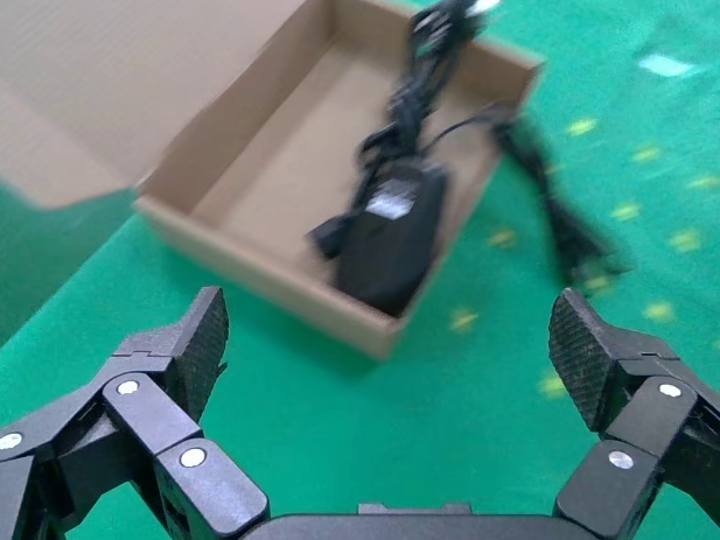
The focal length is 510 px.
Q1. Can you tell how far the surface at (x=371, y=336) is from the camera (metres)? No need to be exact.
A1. 0.30

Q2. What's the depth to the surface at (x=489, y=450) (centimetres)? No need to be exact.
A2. 30

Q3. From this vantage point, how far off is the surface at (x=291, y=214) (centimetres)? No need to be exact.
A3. 37

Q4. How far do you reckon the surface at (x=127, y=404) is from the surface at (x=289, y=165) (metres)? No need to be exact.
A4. 0.31

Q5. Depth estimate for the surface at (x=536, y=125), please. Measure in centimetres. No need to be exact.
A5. 41

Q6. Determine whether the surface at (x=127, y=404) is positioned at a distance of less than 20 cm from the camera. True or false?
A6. True.

